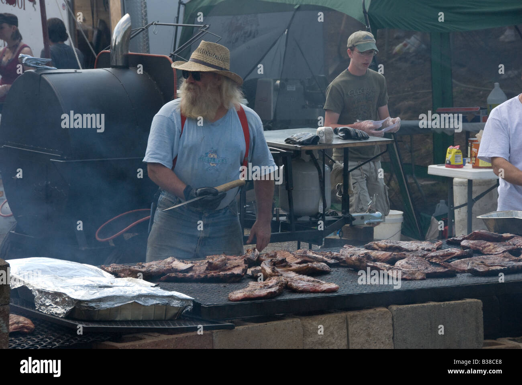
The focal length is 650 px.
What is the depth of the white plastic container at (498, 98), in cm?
753.9
